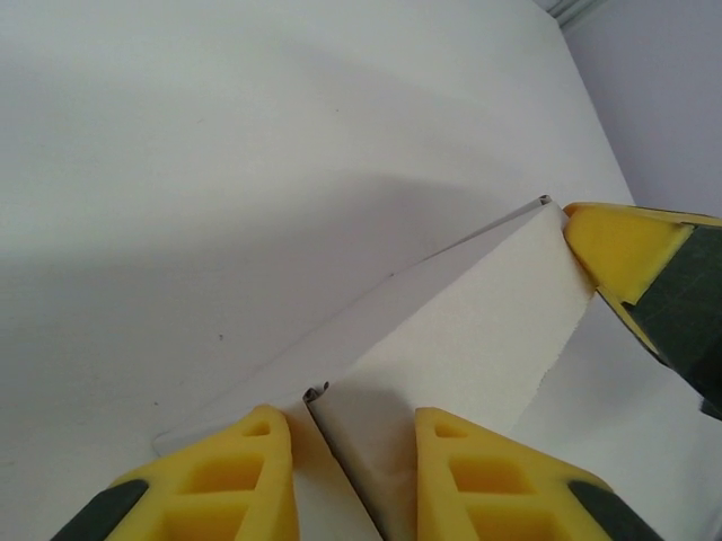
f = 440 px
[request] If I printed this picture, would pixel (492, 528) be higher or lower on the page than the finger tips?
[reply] Lower.
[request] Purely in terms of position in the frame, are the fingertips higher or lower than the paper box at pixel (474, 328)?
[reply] Lower.
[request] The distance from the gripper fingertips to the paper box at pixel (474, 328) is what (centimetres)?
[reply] ~4.3cm.
